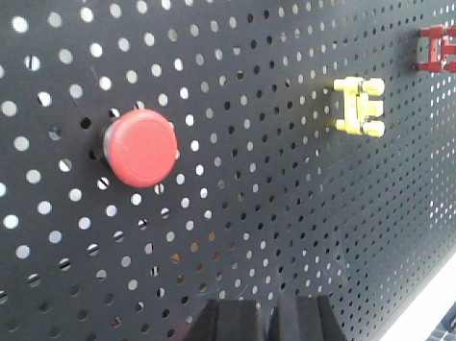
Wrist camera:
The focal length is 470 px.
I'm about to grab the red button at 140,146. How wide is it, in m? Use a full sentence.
The red button at 140,146 measures 0.039m across.
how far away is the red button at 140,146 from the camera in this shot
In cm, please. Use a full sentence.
From the viewpoint of this photo, the red button at 140,146 is 23.3cm away.
